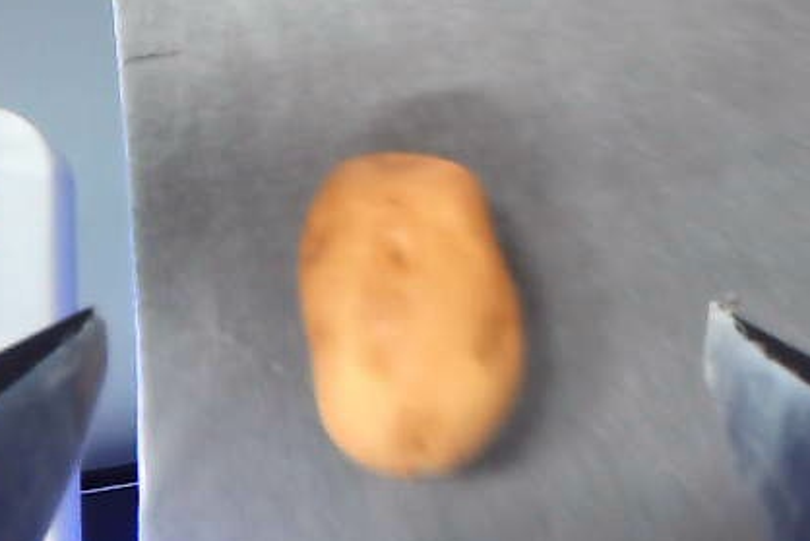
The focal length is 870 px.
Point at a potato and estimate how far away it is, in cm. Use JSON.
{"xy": [413, 324], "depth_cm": 23.8}
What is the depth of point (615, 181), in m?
0.30
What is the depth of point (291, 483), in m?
0.27
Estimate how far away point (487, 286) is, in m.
0.25
